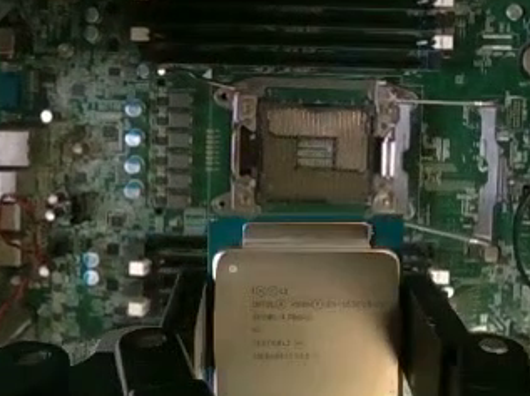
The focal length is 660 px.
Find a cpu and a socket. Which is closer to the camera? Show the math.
Cpu: at (308, 330), depth ≈ 13.0 cm
Socket: at (318, 154), depth ≈ 33.3 cm
Comparison: 13.0 < 33.3
Answer: cpu
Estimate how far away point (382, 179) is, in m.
0.332
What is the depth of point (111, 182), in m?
0.342
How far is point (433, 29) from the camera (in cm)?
32.7
